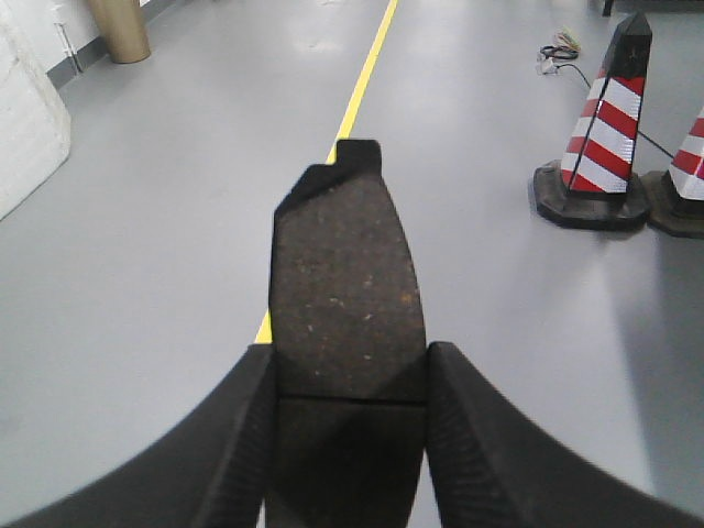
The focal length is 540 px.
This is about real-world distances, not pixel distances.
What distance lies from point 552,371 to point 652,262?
22.83 inches

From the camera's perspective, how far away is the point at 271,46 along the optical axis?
3.282m

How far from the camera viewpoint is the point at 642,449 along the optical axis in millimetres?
1253

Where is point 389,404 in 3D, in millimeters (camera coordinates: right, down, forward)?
(9, 36, 125)

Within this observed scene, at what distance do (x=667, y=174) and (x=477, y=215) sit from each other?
675 millimetres

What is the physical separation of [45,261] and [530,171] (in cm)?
180.8

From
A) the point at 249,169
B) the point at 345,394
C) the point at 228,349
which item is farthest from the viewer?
the point at 249,169

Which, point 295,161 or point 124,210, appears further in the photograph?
point 295,161

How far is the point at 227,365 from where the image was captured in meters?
1.486

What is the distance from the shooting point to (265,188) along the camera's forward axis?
2128mm

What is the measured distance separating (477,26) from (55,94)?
236.5 cm

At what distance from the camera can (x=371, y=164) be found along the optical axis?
0.484ft

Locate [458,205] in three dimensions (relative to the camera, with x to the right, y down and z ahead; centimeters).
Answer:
(39.2, -15.2, 199.1)

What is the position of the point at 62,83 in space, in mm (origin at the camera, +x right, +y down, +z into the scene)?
(-1582, -897, 2989)

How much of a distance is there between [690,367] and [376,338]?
1.578 metres

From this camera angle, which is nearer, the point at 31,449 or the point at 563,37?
the point at 31,449

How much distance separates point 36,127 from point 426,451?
251.5cm

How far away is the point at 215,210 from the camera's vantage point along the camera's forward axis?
2039mm

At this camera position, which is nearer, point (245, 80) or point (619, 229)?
point (619, 229)

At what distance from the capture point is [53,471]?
128.6cm

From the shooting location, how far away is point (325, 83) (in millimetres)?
2834

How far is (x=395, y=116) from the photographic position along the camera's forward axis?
2.531 meters

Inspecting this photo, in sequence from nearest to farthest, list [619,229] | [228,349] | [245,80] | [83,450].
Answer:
[83,450] → [228,349] → [619,229] → [245,80]
